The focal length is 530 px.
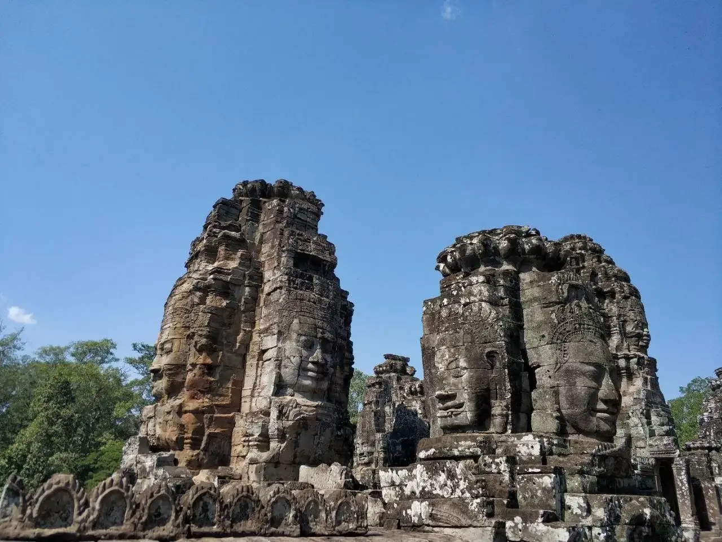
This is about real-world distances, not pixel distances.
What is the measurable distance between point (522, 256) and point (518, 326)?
0.99 meters

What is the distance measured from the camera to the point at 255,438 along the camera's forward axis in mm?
10524

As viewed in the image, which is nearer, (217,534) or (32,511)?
(32,511)

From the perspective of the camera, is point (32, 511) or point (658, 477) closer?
point (32, 511)

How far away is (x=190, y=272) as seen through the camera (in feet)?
43.7

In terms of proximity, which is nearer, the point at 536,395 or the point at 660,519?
the point at 660,519

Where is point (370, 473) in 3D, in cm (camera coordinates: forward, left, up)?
(1132, -19, -434)

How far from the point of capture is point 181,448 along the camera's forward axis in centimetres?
1130

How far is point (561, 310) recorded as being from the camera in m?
6.26

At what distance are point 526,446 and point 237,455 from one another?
25.2ft

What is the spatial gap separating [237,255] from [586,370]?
9367 millimetres

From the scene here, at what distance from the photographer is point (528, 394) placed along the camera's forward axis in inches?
242

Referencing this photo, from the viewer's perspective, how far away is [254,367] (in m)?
12.0

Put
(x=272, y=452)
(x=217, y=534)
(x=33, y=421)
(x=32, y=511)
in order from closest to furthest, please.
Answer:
(x=32, y=511) → (x=217, y=534) → (x=272, y=452) → (x=33, y=421)

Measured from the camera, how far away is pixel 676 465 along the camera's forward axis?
1709 cm

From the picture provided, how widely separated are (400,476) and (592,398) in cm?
229

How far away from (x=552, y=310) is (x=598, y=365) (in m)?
0.79

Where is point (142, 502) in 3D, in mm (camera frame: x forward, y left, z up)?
(4044, 1678, -1771)

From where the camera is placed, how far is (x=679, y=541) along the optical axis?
5174 millimetres

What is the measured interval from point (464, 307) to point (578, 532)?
265 centimetres

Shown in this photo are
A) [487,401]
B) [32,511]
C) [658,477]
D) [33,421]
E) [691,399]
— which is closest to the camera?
[32,511]

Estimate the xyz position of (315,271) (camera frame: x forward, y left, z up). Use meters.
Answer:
(13.07, 1.14, -0.01)

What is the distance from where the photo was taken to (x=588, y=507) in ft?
16.0
